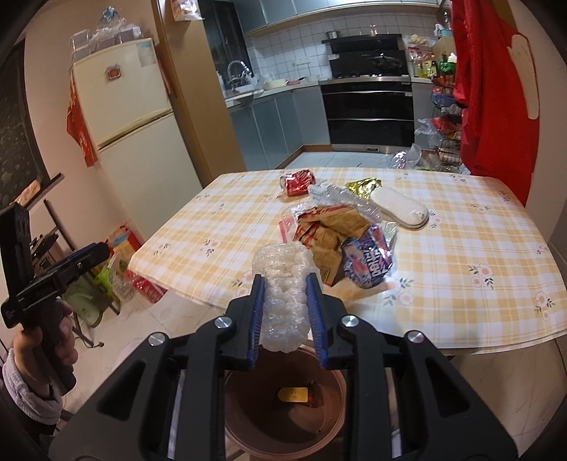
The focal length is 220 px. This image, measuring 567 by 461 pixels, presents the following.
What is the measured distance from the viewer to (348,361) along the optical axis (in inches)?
2.53

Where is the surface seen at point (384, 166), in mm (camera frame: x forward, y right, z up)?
(1743, 890, 539)

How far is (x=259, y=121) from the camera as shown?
1653 millimetres

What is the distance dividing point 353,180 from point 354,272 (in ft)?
1.289

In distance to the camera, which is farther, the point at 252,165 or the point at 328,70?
the point at 328,70

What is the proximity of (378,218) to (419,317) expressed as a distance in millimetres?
176

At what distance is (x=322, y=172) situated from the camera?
2.424 feet

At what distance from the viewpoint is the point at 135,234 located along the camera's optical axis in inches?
44.65

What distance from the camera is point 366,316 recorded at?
0.305 metres

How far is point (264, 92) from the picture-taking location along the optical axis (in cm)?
158.6

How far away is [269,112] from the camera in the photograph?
1.736 meters

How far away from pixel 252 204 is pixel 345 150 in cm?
184.2

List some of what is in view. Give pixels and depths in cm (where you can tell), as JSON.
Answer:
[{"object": "bubble wrap", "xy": [283, 298], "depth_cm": 12.0}, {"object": "brown bin", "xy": [247, 426]}]

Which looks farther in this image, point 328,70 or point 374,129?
point 328,70

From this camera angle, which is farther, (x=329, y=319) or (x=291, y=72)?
(x=291, y=72)

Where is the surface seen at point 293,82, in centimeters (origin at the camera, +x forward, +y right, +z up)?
(207.6, 11.2, 163.5)

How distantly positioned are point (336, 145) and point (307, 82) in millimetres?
749

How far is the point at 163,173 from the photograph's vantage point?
1.010m
